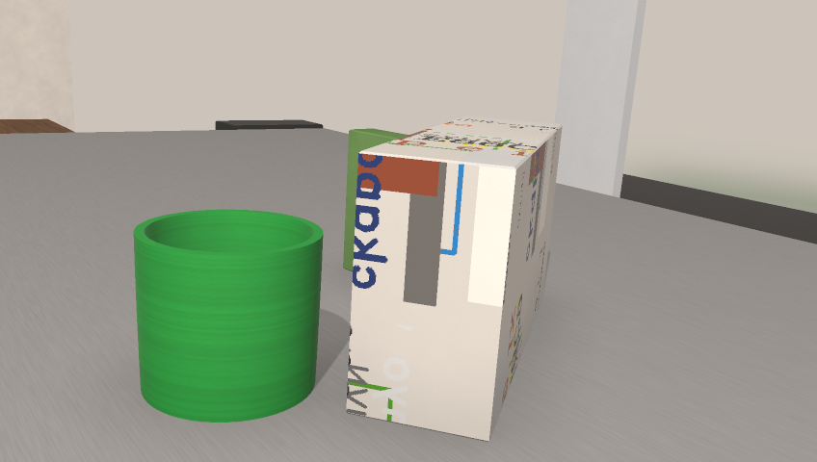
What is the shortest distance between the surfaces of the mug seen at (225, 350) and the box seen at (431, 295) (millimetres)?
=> 18
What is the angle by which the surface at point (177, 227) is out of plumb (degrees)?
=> 0
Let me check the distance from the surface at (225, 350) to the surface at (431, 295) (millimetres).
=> 76
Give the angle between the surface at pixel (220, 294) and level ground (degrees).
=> 89
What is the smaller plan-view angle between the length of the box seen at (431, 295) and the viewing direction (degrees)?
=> 15
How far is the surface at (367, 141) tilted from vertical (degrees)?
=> 0
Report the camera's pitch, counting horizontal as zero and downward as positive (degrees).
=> 14
